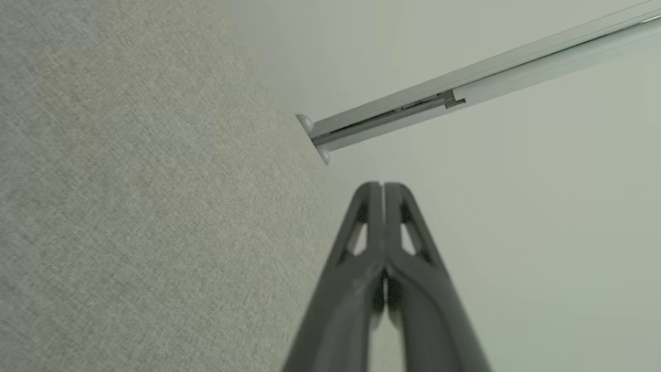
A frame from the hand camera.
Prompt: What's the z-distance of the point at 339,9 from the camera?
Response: 672 millimetres

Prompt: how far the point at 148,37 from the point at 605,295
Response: 1045 millimetres

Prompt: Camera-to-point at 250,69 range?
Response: 380 millimetres

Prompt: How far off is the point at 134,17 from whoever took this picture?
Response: 257 millimetres

